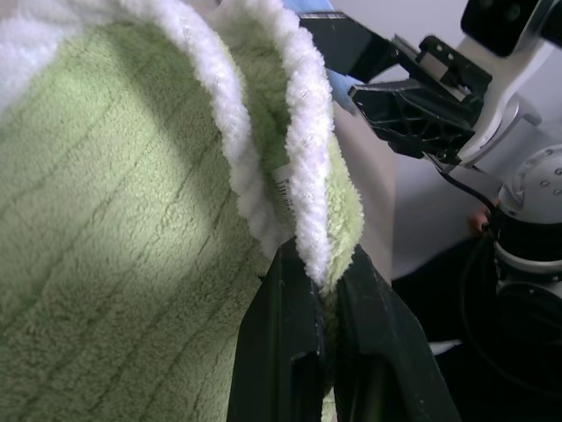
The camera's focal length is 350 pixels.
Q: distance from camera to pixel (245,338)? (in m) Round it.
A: The camera is 0.06 m from pixel (245,338).
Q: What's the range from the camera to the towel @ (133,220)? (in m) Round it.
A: About 0.09 m from the camera.
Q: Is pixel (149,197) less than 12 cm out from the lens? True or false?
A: True.
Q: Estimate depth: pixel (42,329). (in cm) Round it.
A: Somewhere near 7 cm.
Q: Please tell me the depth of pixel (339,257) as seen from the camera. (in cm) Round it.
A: Its depth is about 7 cm.
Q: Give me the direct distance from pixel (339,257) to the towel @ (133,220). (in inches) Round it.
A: It's about 2 in.
